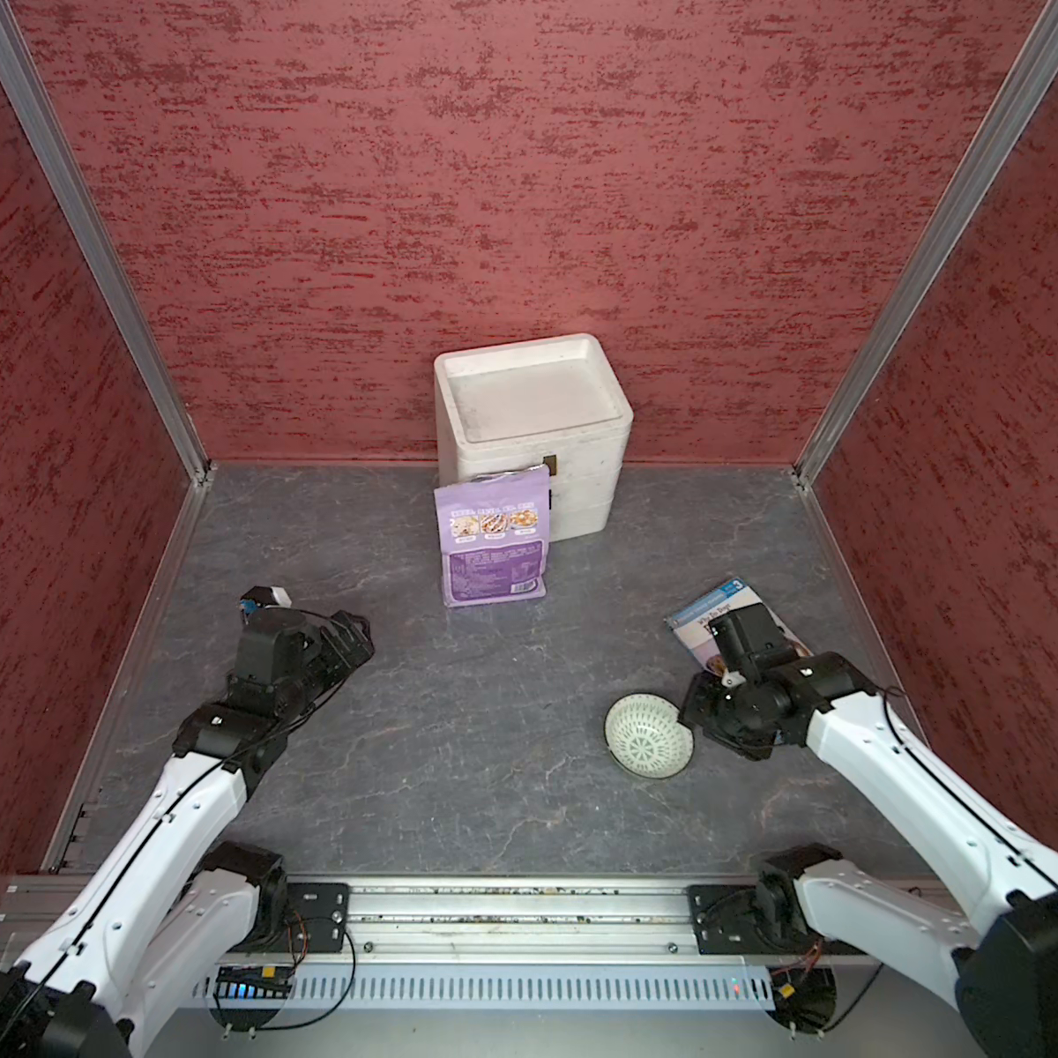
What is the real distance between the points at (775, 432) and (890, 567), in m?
0.32
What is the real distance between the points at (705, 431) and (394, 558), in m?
0.63
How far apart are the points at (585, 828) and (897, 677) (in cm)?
58.1
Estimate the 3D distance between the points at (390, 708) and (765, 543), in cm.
70.5
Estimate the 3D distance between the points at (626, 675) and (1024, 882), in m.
0.56
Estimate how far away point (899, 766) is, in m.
0.50
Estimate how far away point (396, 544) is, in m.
1.12
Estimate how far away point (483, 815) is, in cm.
83.4
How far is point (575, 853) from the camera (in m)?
0.80
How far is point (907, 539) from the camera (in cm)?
99.3
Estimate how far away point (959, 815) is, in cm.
45.8
